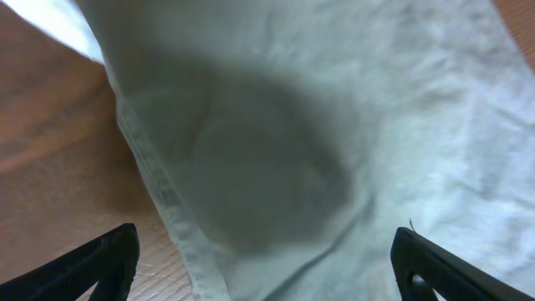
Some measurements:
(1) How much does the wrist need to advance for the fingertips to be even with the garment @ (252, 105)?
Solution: About 8cm, forward only.
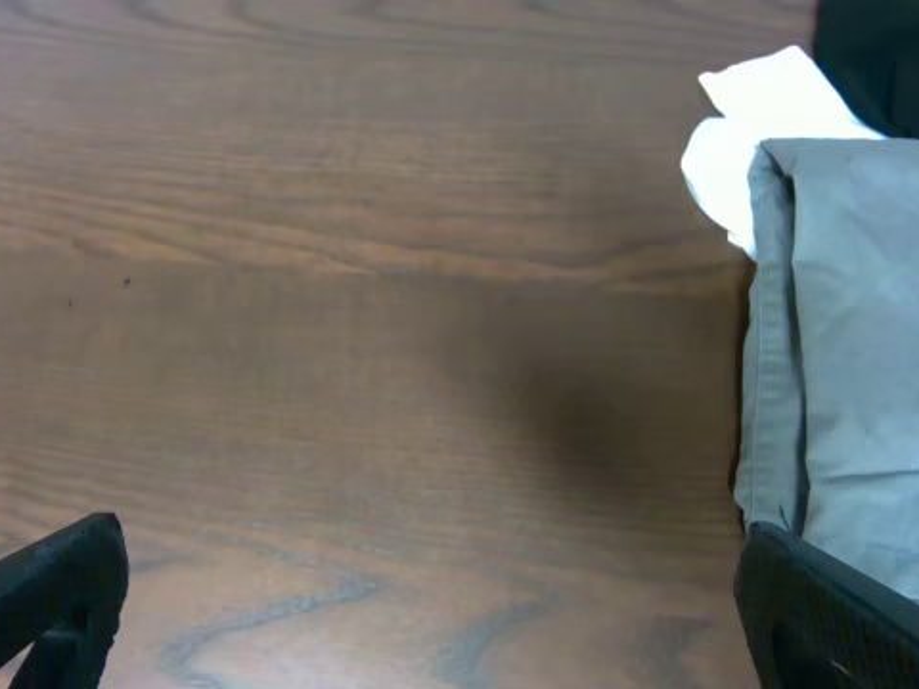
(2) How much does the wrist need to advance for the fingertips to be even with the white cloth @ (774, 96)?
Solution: About 38cm, forward only.
